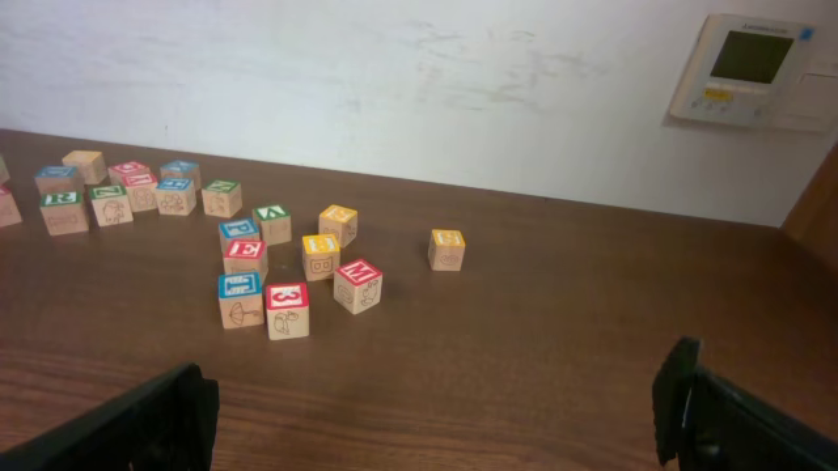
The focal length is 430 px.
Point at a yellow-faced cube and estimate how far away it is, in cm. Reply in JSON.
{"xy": [447, 250], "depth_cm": 42.2}
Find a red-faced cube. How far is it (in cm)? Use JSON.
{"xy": [245, 255], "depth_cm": 36.4}
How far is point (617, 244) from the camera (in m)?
0.533
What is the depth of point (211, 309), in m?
0.346
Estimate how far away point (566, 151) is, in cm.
59.6
